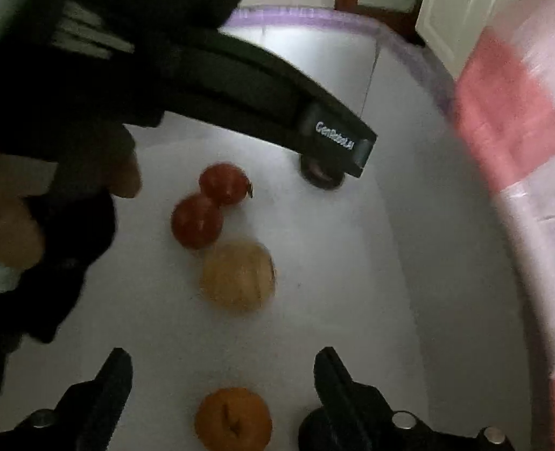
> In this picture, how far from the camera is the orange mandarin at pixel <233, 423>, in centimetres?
~15.7cm
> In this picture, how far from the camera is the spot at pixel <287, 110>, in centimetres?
~8.6cm
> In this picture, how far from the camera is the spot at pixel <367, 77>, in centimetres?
~23.4cm
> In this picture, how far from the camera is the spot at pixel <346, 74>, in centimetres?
~23.7cm
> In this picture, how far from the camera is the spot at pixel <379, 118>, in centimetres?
~22.4cm
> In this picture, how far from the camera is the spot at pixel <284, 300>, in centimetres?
~21.4cm
